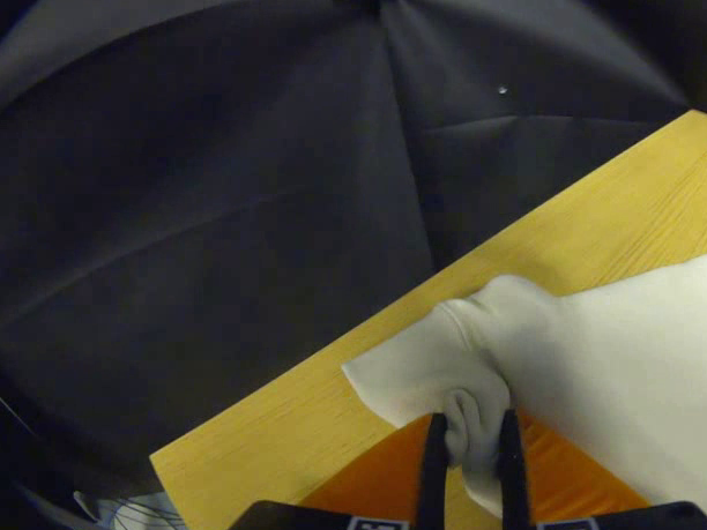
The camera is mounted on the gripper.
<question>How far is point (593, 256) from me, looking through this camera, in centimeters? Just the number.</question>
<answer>21.4</answer>
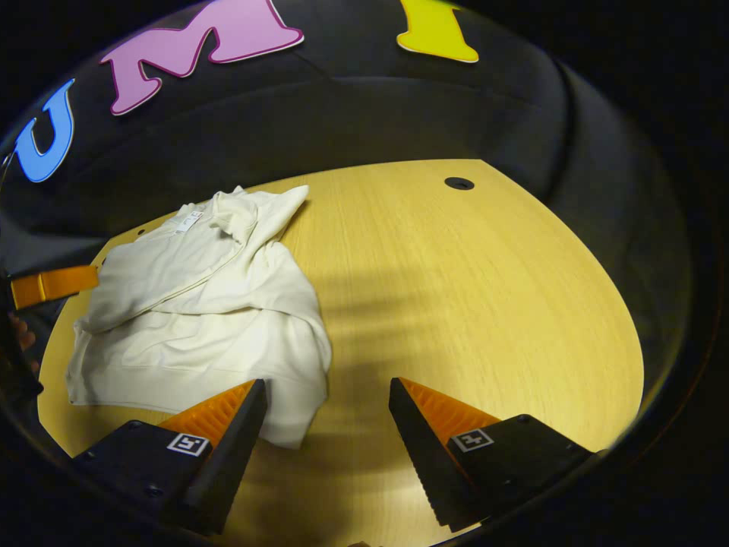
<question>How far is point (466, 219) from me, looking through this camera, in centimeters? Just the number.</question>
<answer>33.1</answer>
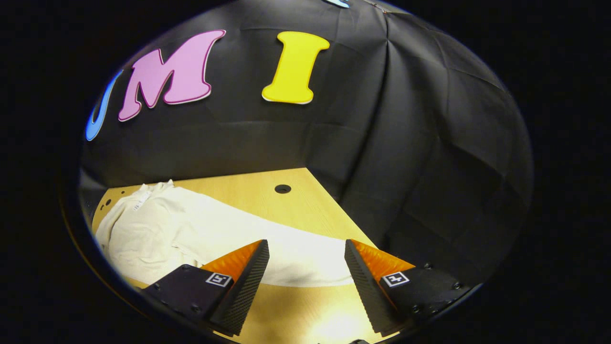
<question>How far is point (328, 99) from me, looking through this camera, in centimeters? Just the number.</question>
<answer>49.3</answer>
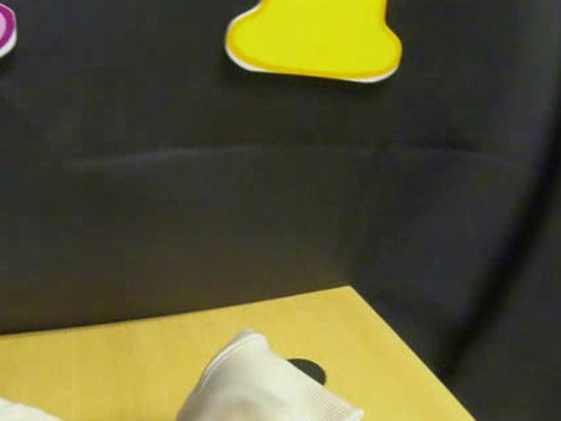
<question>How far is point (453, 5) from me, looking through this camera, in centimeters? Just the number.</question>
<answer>38.3</answer>
